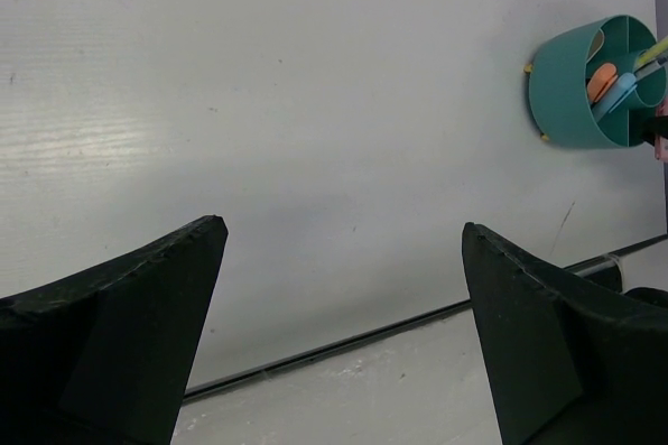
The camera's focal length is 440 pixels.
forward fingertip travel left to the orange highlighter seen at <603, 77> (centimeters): 27.5
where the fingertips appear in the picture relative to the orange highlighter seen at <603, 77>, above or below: below
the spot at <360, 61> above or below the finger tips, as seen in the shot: above
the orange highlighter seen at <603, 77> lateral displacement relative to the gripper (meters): right: 0.247
